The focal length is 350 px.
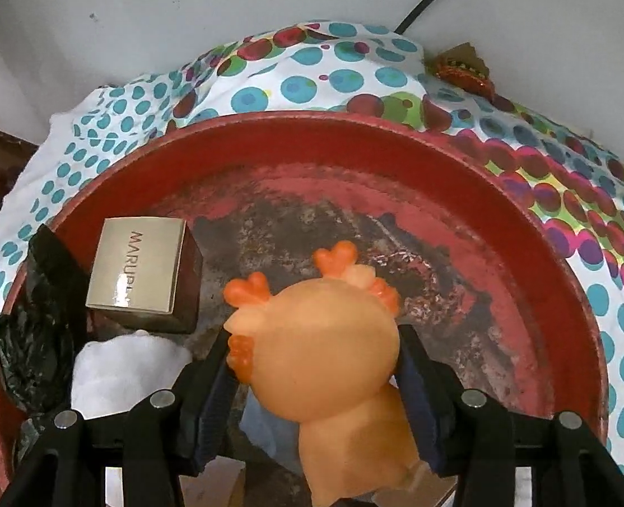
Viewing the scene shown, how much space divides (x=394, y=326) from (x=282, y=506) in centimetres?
11.0

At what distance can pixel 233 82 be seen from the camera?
22.9cm

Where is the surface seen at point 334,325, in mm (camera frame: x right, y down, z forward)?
(6, 20, 94)

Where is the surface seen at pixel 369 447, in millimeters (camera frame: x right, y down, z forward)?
(17, 57, 89)

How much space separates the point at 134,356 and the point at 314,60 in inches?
8.87

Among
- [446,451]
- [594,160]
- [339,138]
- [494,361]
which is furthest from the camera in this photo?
[594,160]

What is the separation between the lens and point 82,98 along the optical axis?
54.1 cm

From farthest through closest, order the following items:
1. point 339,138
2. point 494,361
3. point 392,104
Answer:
1. point 392,104
2. point 339,138
3. point 494,361

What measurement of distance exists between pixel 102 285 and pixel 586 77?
0.39m

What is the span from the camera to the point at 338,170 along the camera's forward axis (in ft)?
0.69

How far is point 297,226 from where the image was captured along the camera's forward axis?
19.7 cm

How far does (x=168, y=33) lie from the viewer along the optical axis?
0.35 metres

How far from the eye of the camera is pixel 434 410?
7.1 centimetres

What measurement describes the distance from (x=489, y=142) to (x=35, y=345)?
0.32 meters

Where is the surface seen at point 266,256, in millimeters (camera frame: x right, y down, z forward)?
(-25, 2, 188)

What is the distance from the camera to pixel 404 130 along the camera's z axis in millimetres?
183

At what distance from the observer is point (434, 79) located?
0.868ft

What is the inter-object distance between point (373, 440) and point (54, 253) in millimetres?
164

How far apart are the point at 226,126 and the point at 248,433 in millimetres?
159

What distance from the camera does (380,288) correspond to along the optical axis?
11.1 centimetres

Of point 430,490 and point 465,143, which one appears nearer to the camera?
point 430,490

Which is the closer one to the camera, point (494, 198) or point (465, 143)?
point (494, 198)

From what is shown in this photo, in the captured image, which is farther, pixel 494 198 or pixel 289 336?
pixel 494 198
